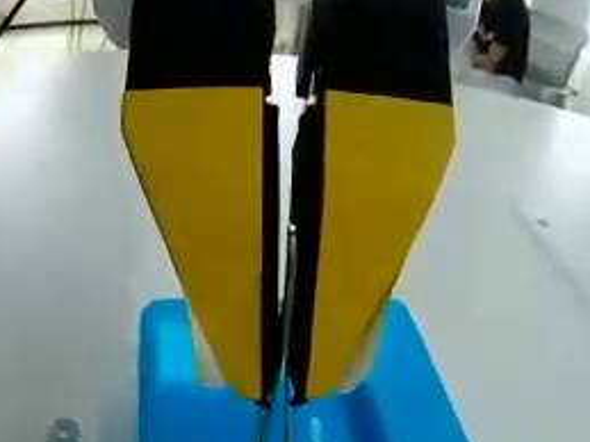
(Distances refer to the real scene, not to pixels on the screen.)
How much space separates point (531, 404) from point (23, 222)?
14.20 inches

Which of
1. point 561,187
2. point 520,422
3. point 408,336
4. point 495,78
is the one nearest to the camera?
point 408,336

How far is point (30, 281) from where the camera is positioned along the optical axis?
10.36 inches

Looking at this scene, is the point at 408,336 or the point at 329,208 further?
the point at 408,336

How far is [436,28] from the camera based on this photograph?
73mm

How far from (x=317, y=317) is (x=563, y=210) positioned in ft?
1.660

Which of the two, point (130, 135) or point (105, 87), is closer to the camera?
point (130, 135)

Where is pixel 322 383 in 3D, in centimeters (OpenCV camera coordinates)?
(0.4, 2.5, 7.1)

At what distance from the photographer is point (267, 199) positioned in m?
0.069

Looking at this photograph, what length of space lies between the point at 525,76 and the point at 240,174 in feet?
8.467

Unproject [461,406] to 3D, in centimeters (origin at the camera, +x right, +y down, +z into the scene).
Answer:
(9.2, 9.9, 23.9)

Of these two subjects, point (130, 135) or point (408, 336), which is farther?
point (408, 336)

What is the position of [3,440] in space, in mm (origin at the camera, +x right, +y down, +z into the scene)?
(-133, 97, 174)

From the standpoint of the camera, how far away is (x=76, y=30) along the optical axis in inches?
140.91

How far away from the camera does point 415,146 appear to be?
7.0 centimetres

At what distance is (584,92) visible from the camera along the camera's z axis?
8.818ft

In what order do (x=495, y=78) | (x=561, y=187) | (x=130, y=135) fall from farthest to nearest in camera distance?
1. (x=495, y=78)
2. (x=561, y=187)
3. (x=130, y=135)

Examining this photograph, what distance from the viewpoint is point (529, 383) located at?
0.260 metres

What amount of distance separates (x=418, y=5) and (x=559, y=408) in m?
0.266

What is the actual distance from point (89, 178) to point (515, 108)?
75.4 centimetres

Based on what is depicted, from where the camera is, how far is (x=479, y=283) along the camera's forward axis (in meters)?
0.337

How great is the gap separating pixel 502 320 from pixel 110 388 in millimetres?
253

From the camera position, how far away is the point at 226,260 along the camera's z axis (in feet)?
0.223
